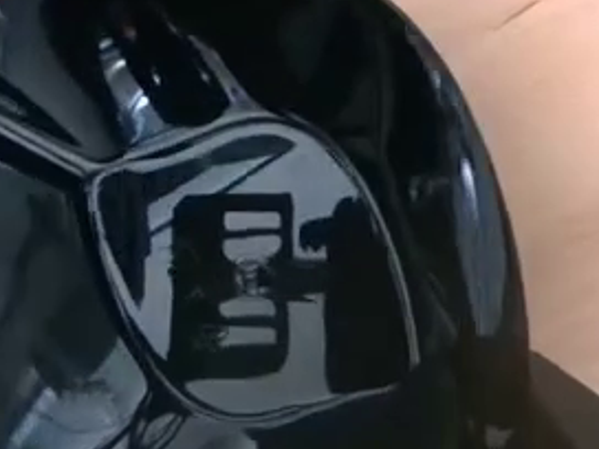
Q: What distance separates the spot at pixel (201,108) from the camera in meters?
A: 0.099
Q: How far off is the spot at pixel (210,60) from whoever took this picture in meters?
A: 0.096
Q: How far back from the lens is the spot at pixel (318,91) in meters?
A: 0.094
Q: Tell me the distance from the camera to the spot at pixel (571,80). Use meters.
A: 0.101
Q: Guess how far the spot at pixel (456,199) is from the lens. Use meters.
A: 0.089
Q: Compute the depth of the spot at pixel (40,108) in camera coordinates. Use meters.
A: 0.103
